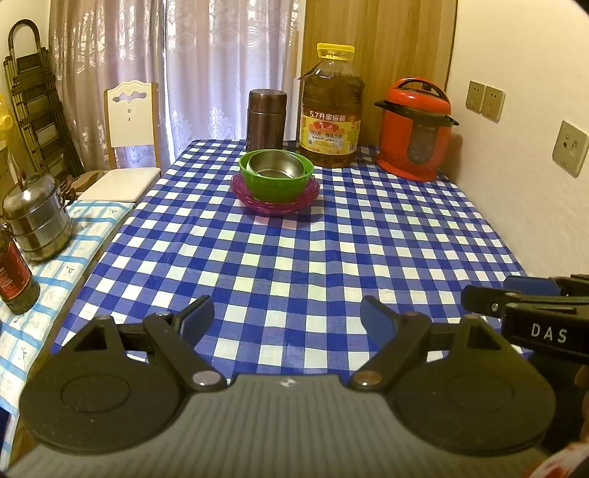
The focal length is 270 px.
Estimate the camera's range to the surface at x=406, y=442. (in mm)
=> 38 mm, roughly.
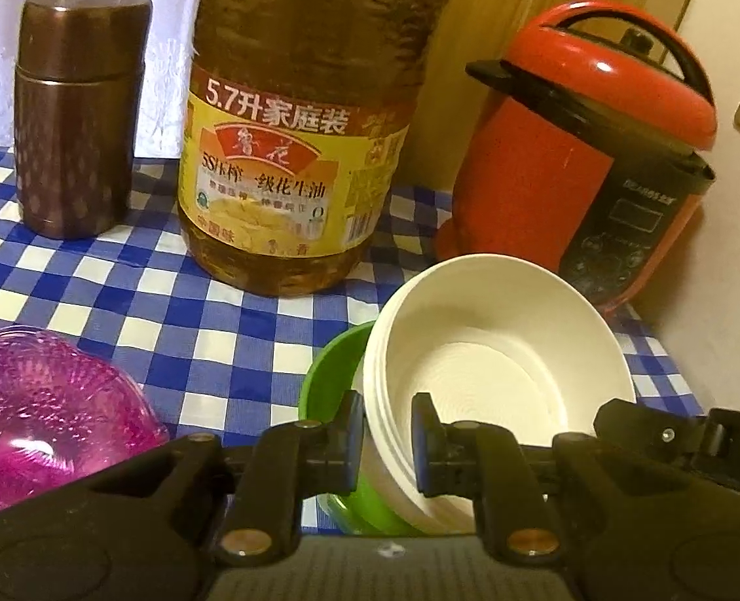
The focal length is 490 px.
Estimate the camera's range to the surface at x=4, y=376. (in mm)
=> 210 mm, roughly.
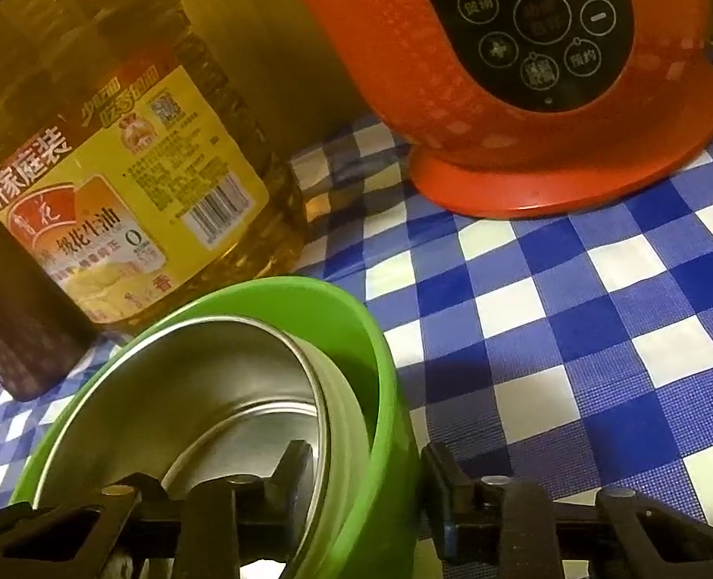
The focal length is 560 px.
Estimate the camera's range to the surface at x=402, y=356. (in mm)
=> 245 mm, roughly.
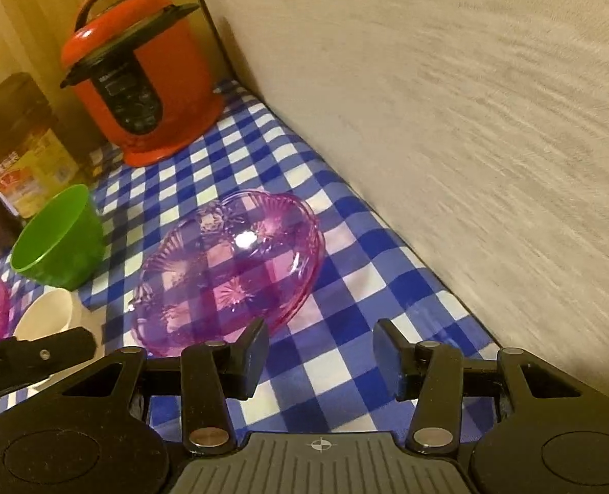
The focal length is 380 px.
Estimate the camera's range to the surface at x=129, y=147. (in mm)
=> 559 mm, roughly.
